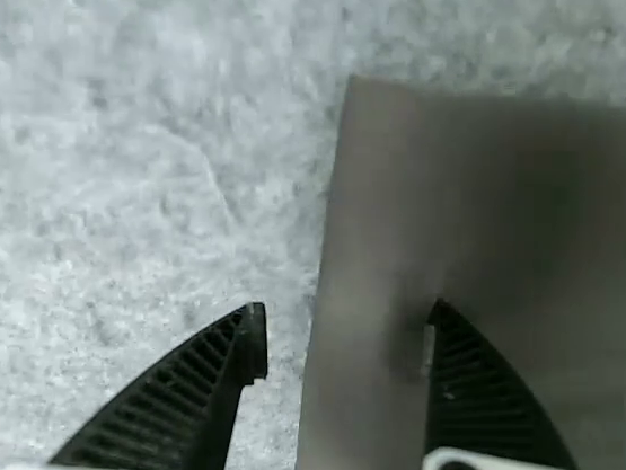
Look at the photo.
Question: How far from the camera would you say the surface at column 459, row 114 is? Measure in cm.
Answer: roughly 12.7 centimeters

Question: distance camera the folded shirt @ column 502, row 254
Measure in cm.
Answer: roughly 13.8 centimeters

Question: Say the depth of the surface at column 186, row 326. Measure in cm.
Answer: roughly 16.7 centimeters

